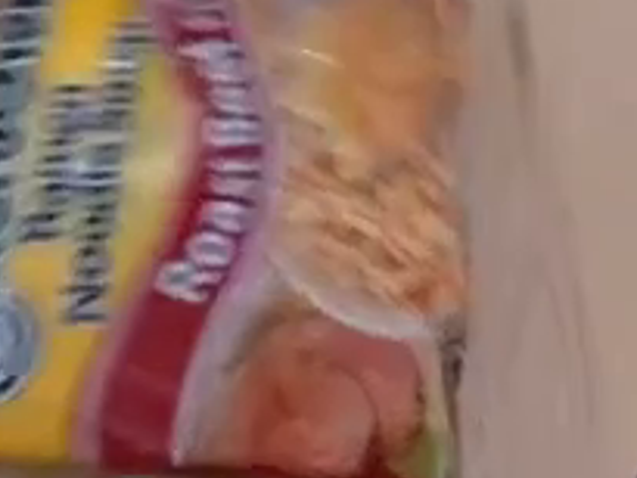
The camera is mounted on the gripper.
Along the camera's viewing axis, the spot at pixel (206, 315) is 7.2 in out.
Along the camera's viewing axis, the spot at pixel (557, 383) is 8.4 in out.
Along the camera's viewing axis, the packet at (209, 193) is 7.6 in out.
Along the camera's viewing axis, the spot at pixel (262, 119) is 7.9 in out.
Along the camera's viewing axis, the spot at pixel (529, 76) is 9.6 in out.
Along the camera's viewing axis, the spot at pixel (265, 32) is 8.3 in out.
